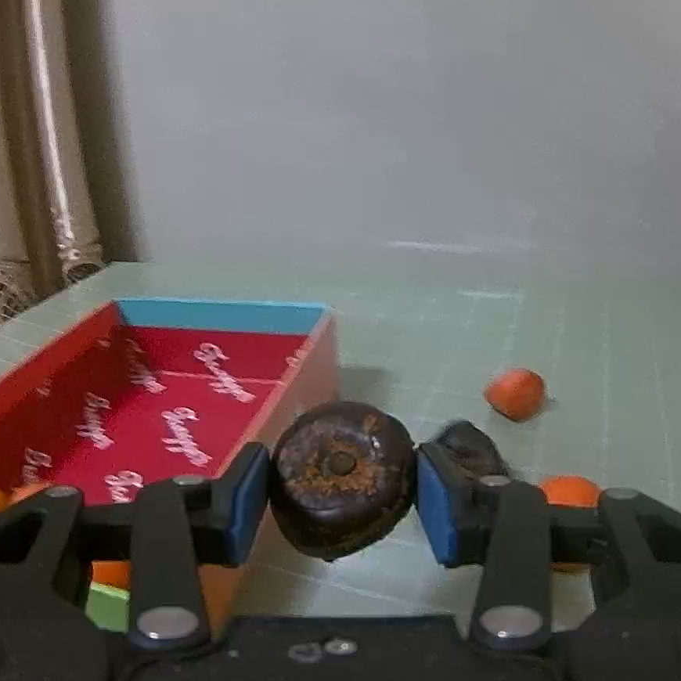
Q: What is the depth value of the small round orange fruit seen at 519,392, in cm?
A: approx. 32.0 cm
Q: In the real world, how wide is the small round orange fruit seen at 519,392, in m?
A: approx. 0.031 m
